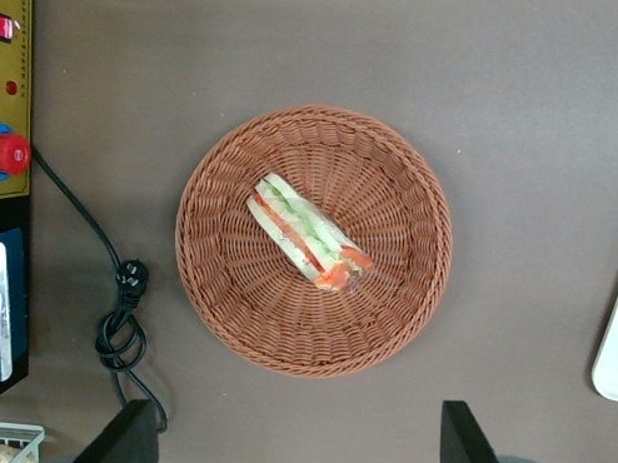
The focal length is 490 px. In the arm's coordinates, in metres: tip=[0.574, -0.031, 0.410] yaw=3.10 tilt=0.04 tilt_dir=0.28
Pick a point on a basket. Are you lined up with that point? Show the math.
Basket: at (342, 158)
Where the gripper would land: (336, 254)
Offset right in the picture ≈ 0.003 m
Offset up in the picture ≈ 0.087 m
Picture right, in the arm's axes = (cos(yaw), sin(yaw)) = (cos(3.10), sin(3.10)) = (-0.999, 0.042)
Picture up, in the arm's axes = (-sin(yaw), cos(yaw)) = (-0.042, -0.999)
Move = offset right · picture right + offset up · picture up = 0.003 · (-0.999, 0.042) + 0.087 · (-0.042, -0.999) = (-0.007, -0.087) m
Goal = tip + move = (0.574, -0.031) + (-0.007, -0.087) = (0.567, -0.118) m
Distance to move = √((-0.007)² + (-0.087)²) = 0.087 m
Lined up (within 0.02 m)? 0.087 ≥ 0.02, so no
